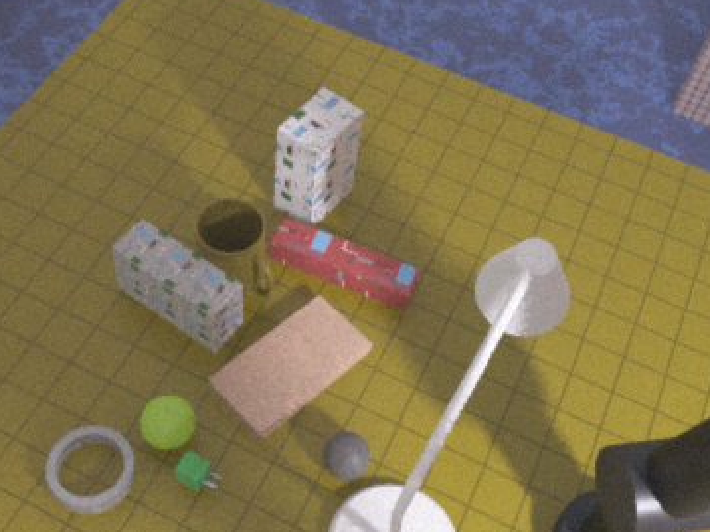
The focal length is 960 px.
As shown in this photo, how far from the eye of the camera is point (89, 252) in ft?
4.228

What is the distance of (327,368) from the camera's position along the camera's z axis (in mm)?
1199

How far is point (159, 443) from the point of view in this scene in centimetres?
111.0

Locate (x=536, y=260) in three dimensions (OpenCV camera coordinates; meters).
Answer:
(0.178, -0.006, 0.942)

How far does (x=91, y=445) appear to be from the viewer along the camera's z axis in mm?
1137

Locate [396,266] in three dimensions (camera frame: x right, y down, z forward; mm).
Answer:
(55, 0, 1274)

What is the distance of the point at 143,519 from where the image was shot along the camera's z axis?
109.5 cm

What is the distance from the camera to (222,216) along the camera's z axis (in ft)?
4.090

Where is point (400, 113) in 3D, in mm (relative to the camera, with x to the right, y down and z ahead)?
(71, -237, 1487)

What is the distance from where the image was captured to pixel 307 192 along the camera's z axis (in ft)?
4.203

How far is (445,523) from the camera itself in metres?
1.109

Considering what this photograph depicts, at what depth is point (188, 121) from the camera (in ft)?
4.713
